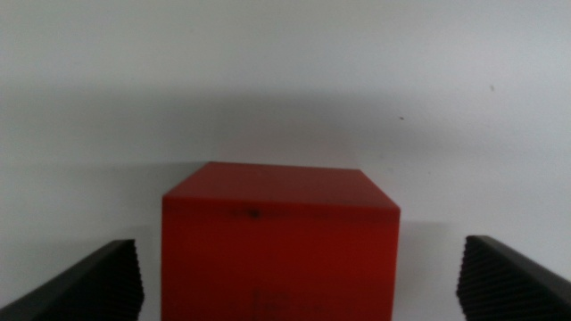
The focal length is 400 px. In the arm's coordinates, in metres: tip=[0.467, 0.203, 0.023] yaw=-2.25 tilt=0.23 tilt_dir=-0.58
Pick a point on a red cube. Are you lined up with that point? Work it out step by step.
Red cube: at (278, 238)
Where the gripper would land: (308, 267)
Offset right in the image ≈ -0.007 m
Offset up in the image ≈ 0.016 m
Image right, in the arm's axes = (cos(yaw), sin(yaw)) = (cos(-2.25), sin(-2.25)) = (-0.628, -0.778)
Image up, in the arm's axes = (-sin(yaw), cos(yaw)) = (0.778, -0.628)
Move = offset right * image right + offset up * image up = -0.007 * (-0.628, -0.778) + 0.016 * (0.778, -0.628) = (0.017, -0.005) m
New position = tip + move = (0.467, 0.203) + (0.017, -0.005) = (0.484, 0.198) m
Distance to move = sqrt(0.017^2 + (-0.005)^2) = 0.018 m
Lined up (within 0.02 m)? 0.018 < 0.02, so yes
